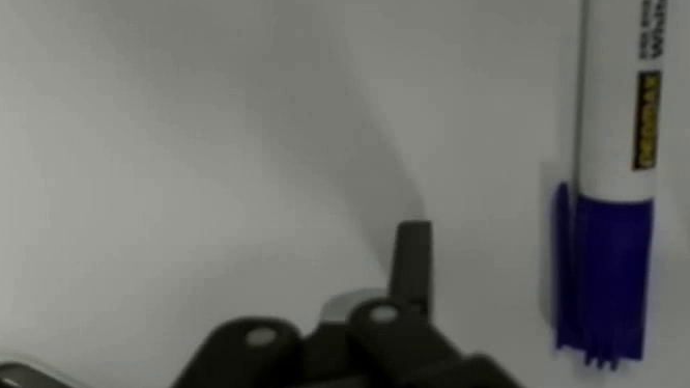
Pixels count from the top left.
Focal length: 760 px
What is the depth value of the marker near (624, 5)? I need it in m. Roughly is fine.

Approximately 0.14 m.

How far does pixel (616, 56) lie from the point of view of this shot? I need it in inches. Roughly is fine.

6 in.

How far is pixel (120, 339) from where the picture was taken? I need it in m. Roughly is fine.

Roughly 0.18 m from the viewpoint.

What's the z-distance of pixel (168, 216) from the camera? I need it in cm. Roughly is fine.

The depth is 17 cm.

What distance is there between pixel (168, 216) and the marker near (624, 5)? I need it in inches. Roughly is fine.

Looks like 4 in.

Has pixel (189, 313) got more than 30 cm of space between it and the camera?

no

